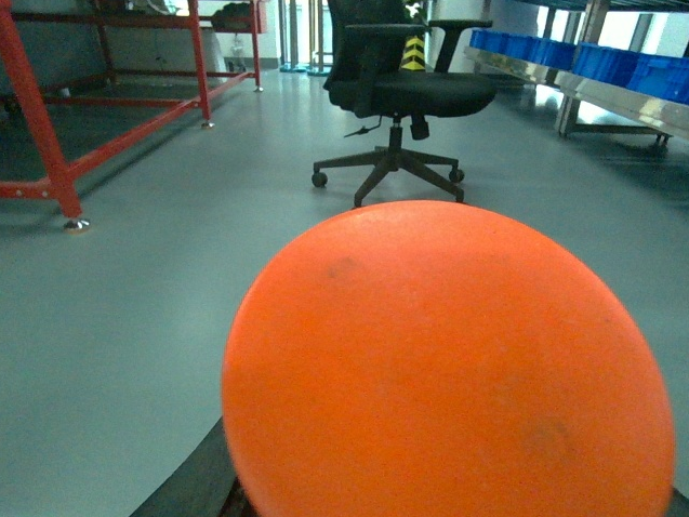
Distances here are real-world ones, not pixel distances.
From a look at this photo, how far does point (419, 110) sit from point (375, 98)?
147 mm

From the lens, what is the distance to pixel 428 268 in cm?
7.2

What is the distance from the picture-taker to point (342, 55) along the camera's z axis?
58.13 inches

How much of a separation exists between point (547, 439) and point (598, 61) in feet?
8.27

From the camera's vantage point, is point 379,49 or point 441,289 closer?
point 441,289

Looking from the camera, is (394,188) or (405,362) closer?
(405,362)

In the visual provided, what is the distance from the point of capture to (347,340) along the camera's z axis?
6.9 centimetres

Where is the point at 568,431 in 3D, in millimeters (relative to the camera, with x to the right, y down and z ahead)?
(33, 25, 62)

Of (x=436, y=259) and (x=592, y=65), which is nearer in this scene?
(x=436, y=259)

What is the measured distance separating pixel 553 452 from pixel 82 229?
1.62 metres

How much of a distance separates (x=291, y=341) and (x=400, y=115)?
65.55 inches

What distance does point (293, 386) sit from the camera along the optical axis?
6.6cm

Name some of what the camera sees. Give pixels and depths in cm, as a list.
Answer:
- orange-red rounded capacitor (449,367): 6.5 cm

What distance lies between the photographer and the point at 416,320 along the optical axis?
0.07 meters

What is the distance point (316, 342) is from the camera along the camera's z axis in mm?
69

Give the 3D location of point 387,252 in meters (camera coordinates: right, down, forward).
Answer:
(0.007, -0.001, 0.074)

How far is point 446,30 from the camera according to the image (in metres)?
1.68

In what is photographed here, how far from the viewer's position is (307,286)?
0.07 meters
